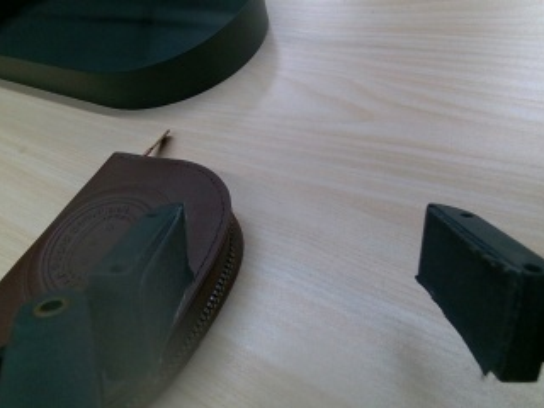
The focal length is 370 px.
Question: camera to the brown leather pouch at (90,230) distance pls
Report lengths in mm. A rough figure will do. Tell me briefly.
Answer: 155 millimeters.

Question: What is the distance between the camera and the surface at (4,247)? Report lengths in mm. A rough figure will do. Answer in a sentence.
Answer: Its depth is about 195 millimeters.

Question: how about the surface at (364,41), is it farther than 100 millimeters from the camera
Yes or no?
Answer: Yes

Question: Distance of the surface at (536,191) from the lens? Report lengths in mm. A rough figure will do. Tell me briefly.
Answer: 156 millimeters, roughly.

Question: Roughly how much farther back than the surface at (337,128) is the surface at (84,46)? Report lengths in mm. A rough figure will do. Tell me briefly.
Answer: About 107 millimeters.

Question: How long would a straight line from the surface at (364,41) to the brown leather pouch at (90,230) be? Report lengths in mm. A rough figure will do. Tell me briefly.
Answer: Straight line: 195 millimeters.

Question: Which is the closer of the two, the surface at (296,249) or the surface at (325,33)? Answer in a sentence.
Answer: The surface at (296,249) is nearer the lens.

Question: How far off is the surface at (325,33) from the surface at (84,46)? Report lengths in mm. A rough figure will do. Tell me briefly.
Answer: Estimated: 201 millimeters.

